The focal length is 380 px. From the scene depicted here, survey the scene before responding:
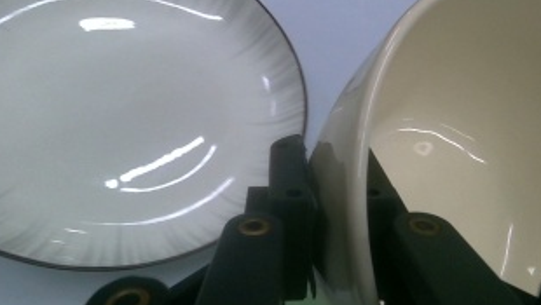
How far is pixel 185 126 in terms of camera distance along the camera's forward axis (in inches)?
7.82

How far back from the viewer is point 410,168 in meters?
0.132

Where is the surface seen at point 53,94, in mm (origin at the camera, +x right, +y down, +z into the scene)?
(-103, -27, 182)

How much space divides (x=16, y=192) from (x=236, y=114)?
0.349ft

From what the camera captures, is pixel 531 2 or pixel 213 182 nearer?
pixel 531 2

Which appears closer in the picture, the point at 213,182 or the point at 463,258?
the point at 463,258

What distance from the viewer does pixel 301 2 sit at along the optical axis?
27.9 cm

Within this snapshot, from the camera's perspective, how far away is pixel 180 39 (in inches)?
8.58

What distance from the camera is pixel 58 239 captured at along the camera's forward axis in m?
0.148

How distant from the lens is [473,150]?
0.427ft

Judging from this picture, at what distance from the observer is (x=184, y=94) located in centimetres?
20.6

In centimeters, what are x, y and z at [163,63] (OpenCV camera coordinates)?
(-5.9, -4.9, 20.9)

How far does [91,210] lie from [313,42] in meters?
0.180

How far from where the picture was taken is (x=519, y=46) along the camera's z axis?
9.9cm

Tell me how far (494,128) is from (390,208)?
0.245 feet

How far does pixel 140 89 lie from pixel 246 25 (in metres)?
0.073
